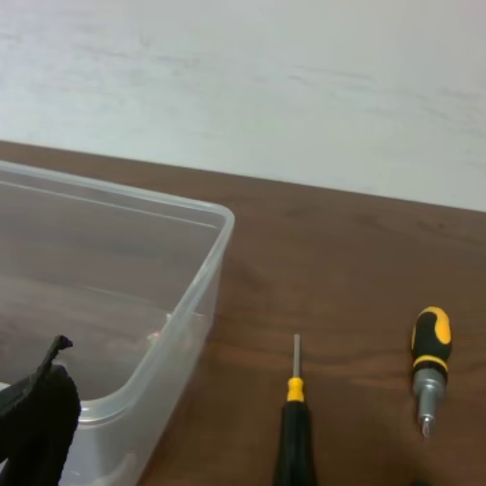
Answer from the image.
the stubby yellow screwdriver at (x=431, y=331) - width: 0.9 inches
